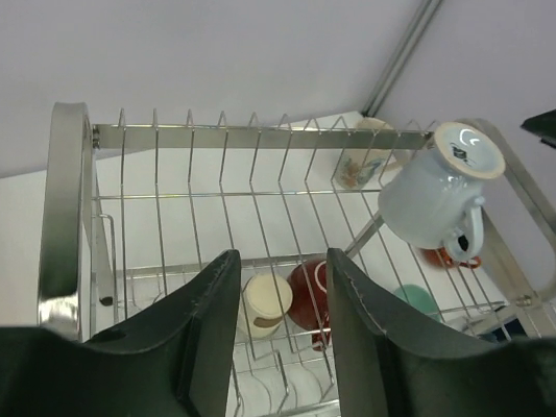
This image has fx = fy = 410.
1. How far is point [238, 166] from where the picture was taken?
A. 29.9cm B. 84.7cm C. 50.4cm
B. 84.7cm
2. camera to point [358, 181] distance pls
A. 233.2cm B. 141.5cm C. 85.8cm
C. 85.8cm
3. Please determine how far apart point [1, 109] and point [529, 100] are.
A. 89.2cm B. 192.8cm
A. 89.2cm
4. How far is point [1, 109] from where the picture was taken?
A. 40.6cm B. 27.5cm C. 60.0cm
C. 60.0cm
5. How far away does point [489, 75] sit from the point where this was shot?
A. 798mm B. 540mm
A. 798mm
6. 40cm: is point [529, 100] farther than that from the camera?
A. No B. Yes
B. Yes
